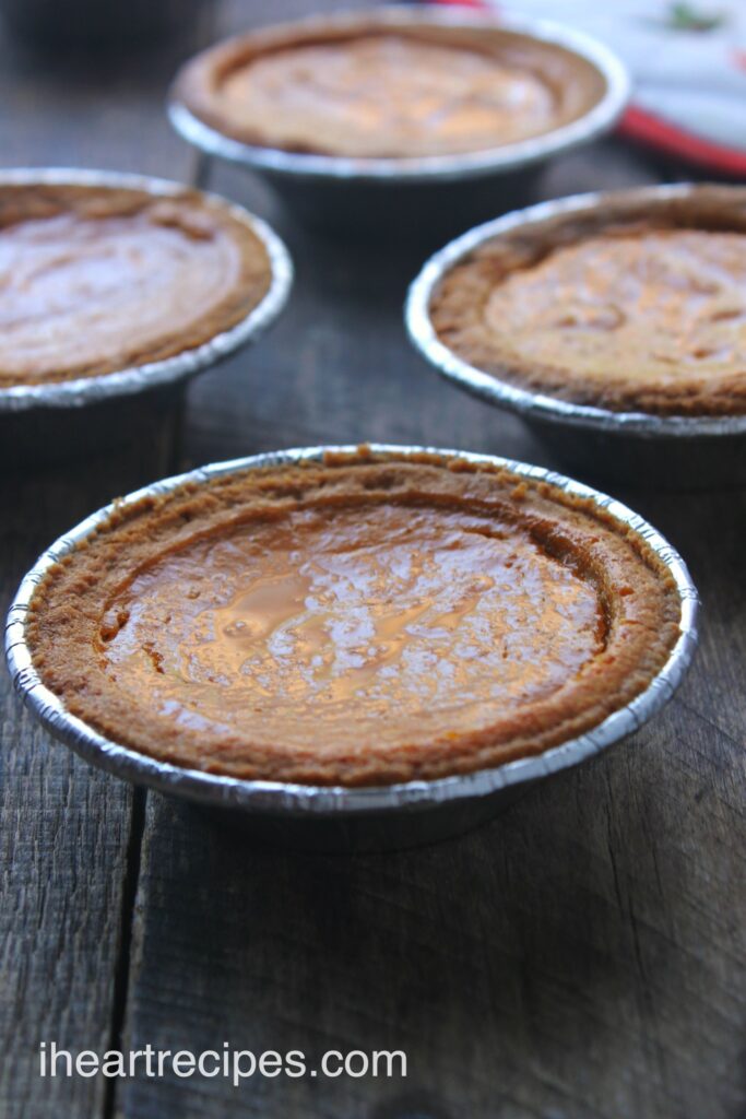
> Let me check the distance from the mini pumpkin pie near <354, 622> to the aluminum pie tin near <429, 169>.
A. 0.097 metres B. 0.190 metres
B. 0.190 metres
> What would the aluminum pie tin near <429, 169> measure tip to tip?
A. 0.115 metres B. 0.059 metres C. 0.015 metres D. 0.030 metres
A. 0.115 metres
> Next: overall length of the mini pumpkin pie near <354, 622>.
A. 0.120 metres B. 0.251 metres C. 0.527 metres D. 0.057 metres
A. 0.120 metres
